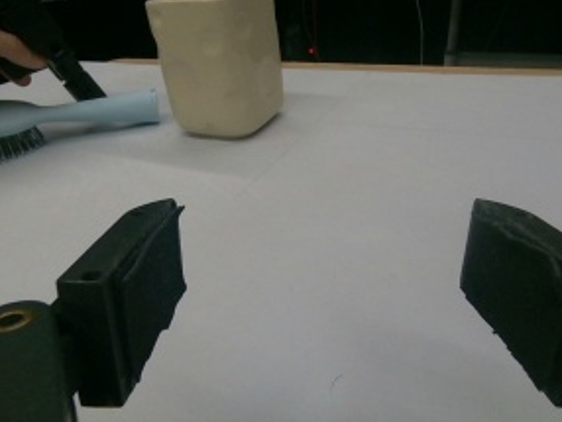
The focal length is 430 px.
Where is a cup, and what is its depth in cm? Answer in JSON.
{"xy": [211, 20], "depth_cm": 29.7}
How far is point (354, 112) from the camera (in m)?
0.38
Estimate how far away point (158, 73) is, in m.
0.57
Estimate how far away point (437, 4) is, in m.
1.52
